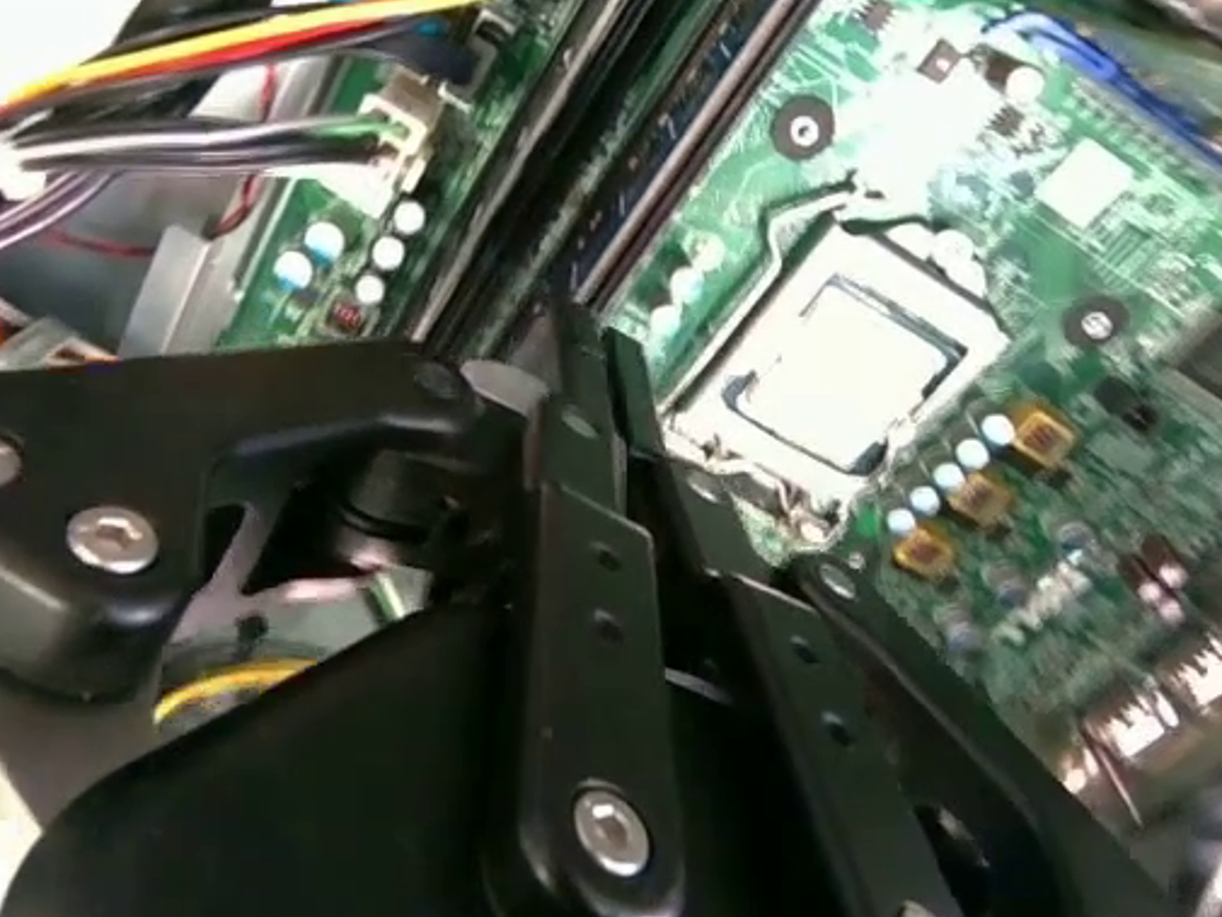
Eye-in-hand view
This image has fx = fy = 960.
The span of the processor socket at pixel (862, 342) from edge to edge is two inches.
The processor socket at pixel (862, 342) lies at roughly eight inches from the camera.
